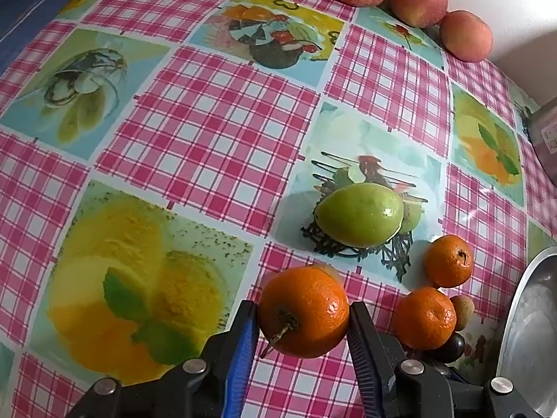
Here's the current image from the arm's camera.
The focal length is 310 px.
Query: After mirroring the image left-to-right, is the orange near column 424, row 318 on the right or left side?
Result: Left
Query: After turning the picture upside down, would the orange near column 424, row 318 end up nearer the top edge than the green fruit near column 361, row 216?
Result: Yes
